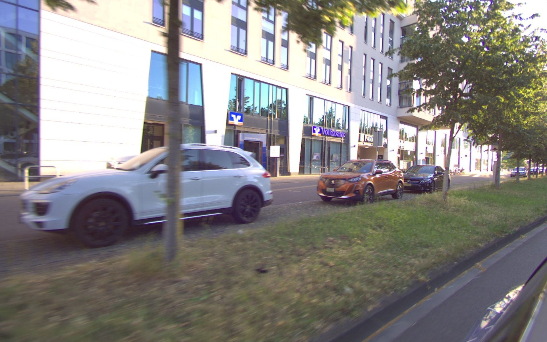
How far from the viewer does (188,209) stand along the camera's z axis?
17.6ft

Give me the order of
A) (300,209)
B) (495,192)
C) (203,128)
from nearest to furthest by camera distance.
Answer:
(300,209) → (495,192) → (203,128)

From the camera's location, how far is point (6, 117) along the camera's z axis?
14056 mm

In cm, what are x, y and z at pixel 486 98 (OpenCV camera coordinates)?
(594, -183, 775)

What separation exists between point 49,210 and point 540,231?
33.0ft

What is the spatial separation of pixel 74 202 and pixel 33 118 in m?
11.5

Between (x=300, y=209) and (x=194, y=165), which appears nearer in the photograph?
(x=194, y=165)

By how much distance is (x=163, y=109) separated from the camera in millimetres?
16166

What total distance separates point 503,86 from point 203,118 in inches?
577

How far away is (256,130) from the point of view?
20897mm

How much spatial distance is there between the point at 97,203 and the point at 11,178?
11201 millimetres

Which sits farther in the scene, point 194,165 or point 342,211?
point 342,211

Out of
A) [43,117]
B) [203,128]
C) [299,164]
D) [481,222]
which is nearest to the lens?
[481,222]

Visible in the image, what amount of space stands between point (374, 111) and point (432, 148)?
20021 millimetres

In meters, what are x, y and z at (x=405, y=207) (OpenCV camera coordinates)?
(3.69, 1.05, 7.70)

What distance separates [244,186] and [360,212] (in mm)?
3030

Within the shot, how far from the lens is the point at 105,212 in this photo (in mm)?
4470

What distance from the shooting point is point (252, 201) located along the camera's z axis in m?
6.40

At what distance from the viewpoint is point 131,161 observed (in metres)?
6.16

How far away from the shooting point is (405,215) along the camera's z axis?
675 cm

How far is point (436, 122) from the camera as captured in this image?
28.9 feet

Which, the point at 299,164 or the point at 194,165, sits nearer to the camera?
the point at 194,165

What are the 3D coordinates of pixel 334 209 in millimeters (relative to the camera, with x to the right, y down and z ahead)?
(1717, 1082, 7557)
